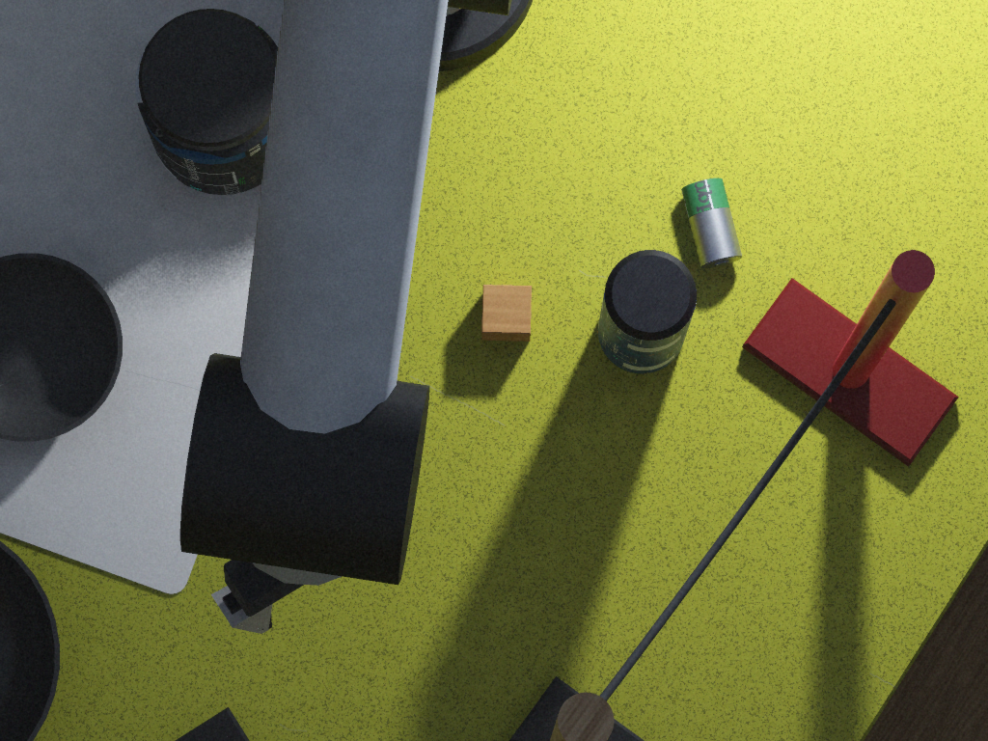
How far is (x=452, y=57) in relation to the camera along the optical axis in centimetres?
232.0

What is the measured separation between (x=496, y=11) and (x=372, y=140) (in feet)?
1.569

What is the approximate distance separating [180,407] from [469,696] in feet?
0.811

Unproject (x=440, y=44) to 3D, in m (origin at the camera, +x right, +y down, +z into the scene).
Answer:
(-0.025, -0.152, 1.789)

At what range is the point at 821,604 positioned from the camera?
90.71 inches

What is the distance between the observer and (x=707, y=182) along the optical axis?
7.602ft

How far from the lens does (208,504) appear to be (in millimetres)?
1820

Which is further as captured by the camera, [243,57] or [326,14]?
[243,57]

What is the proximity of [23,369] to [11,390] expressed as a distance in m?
0.015

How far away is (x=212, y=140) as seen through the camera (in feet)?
7.256

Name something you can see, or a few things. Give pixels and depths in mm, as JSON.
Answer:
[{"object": "cube", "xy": [507, 313], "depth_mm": 2301}, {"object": "can", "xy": [646, 311], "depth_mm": 2195}]

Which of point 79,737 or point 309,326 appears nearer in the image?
point 309,326

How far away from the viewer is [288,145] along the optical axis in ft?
5.850

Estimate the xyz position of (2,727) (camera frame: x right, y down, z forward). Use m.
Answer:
(-0.293, 0.212, 2.276)

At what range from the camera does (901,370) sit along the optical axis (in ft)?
7.582

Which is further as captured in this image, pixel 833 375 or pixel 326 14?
pixel 833 375

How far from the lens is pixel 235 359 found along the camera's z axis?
6.067 feet

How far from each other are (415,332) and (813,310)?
24.2cm
